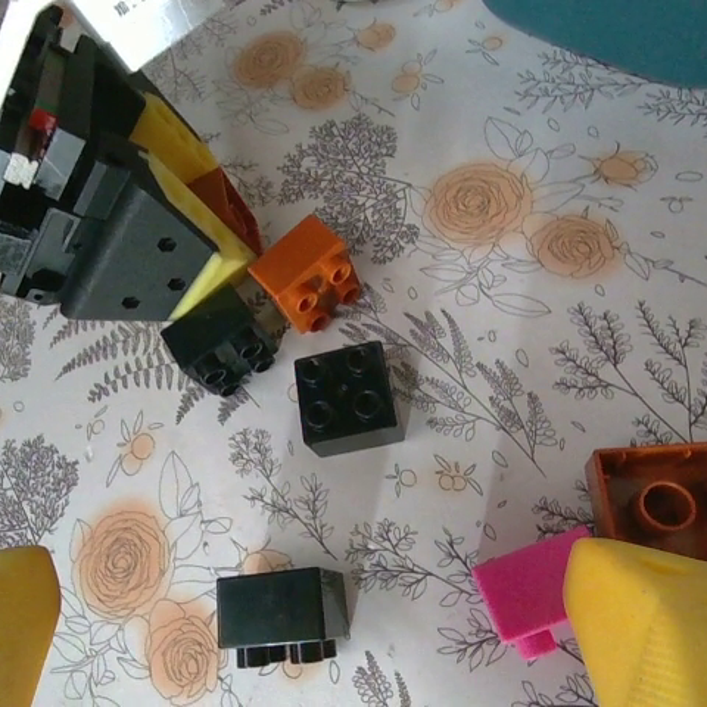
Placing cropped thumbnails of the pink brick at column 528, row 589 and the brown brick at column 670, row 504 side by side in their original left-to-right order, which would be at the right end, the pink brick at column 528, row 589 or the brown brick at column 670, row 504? the brown brick
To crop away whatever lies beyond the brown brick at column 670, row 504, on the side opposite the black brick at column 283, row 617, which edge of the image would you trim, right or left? right
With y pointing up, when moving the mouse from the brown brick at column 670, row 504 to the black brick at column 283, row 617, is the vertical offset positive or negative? negative
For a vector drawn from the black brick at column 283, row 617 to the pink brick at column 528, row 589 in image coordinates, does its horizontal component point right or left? right
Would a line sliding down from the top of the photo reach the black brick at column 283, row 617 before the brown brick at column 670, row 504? no
